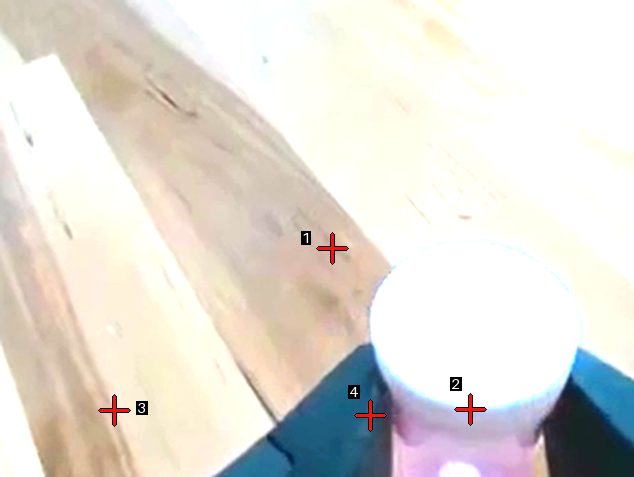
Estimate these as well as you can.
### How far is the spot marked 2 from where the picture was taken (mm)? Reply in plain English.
Looking through the camera, the spot marked 2 is about 81 mm away.

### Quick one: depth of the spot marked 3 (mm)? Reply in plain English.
In camera coordinates, the spot marked 3 has a depth of 162 mm.

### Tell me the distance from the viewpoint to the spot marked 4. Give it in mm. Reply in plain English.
Looking through the camera, the spot marked 4 is about 81 mm away.

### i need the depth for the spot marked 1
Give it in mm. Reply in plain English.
In this image, the depth of the spot marked 1 is roughly 184 mm.

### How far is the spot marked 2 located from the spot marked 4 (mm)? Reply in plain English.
A straight line from the spot marked 2 to the spot marked 4 would be 12 mm long.

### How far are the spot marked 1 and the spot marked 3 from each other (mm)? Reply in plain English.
A straight line from the spot marked 1 to the spot marked 3 would be 63 mm long.

